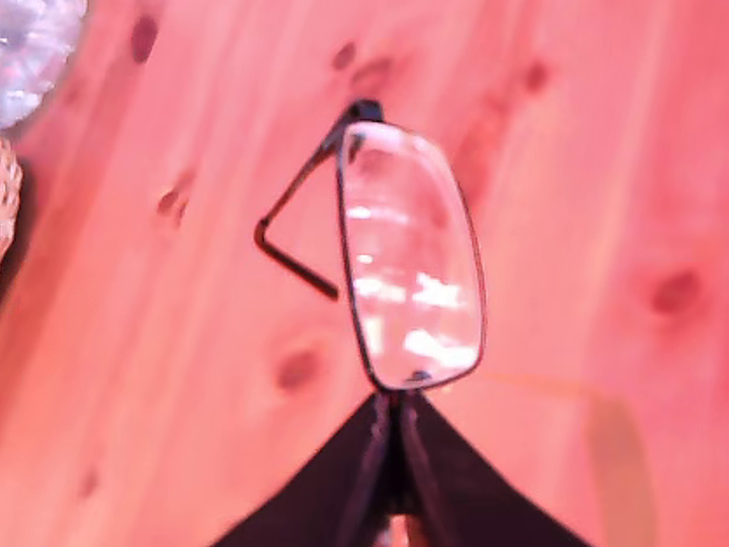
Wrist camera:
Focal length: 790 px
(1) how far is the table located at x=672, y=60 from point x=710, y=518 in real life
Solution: 5.7 inches
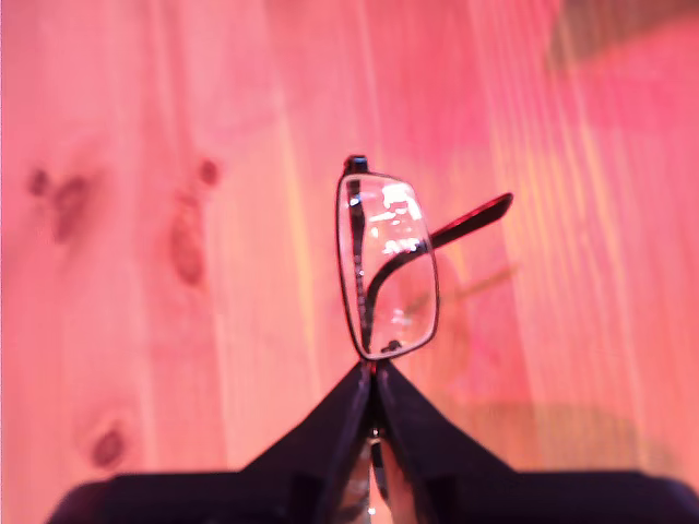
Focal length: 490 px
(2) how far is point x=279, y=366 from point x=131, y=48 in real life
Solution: 7.4 inches
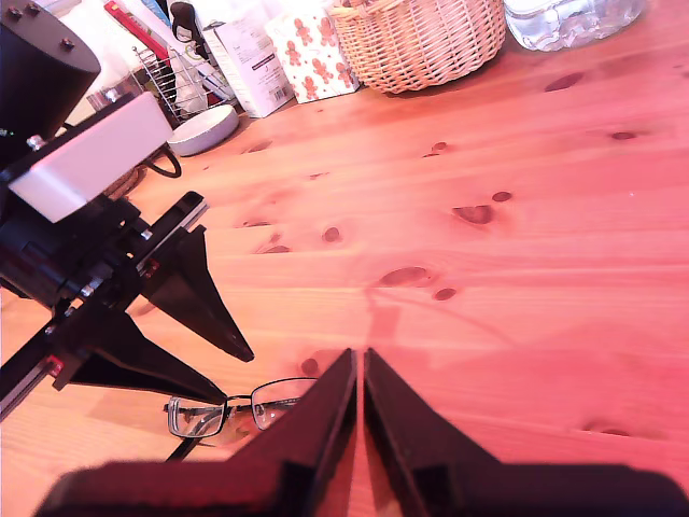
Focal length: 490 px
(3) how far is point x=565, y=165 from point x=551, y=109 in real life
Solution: 4.2 inches
